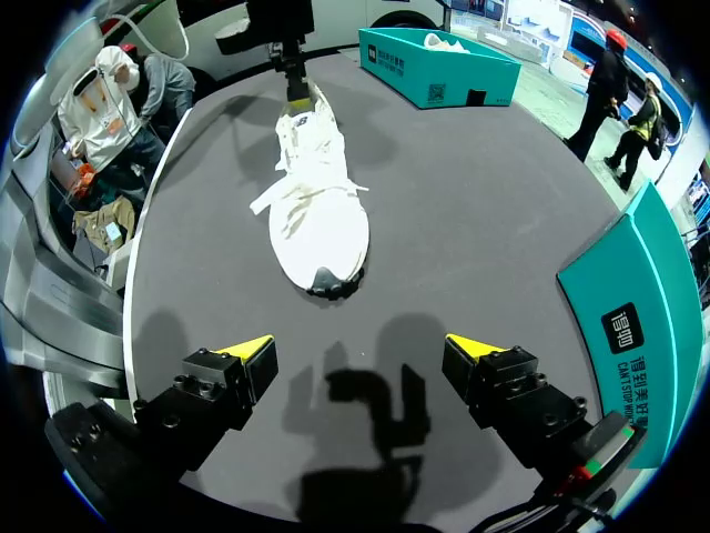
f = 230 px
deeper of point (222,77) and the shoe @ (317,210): Point (222,77).
